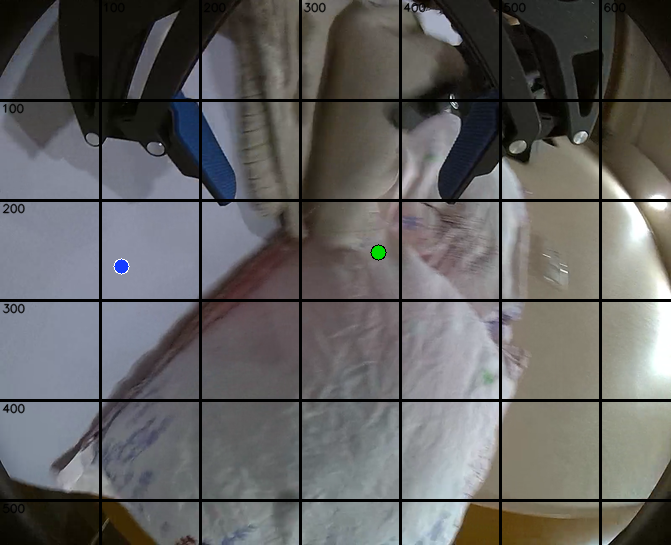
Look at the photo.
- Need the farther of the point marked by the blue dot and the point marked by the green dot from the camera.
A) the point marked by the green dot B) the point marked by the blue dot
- A
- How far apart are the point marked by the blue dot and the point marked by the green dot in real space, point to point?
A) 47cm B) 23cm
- B
